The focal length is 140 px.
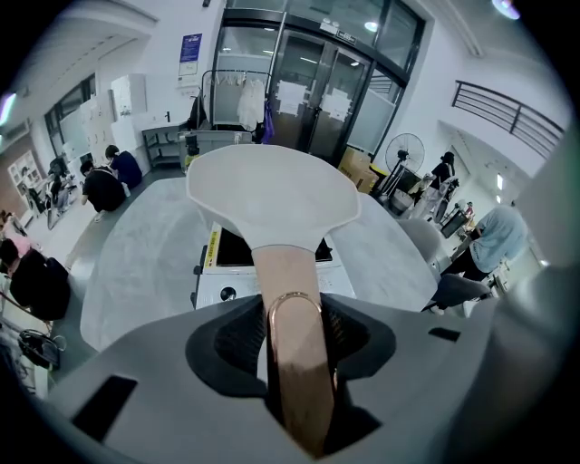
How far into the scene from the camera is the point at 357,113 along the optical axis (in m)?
2.064

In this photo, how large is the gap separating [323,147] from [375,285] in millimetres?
2944

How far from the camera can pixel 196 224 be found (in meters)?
0.347

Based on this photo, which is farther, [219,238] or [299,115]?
[299,115]

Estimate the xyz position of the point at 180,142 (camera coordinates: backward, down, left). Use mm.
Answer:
(-1448, -1228, 1530)

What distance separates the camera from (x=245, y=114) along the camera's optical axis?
5.656 feet

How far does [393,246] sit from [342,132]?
2.872 m

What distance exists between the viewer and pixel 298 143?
8.096 feet

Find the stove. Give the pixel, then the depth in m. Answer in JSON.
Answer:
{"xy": [227, 277], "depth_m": 0.193}

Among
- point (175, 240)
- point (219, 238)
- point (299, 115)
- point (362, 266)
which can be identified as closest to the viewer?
point (219, 238)

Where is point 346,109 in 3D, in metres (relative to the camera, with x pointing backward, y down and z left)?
(-2.029, -2.326, -1.117)

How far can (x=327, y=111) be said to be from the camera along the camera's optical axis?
205.3 centimetres

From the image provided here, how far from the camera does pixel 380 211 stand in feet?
2.116

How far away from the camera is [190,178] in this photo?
5.69 inches

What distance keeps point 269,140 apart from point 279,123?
361 millimetres

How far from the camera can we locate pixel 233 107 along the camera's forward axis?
179.0cm

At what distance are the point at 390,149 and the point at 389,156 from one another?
148 mm

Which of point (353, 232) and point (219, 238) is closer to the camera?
point (219, 238)

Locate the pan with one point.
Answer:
(271, 196)
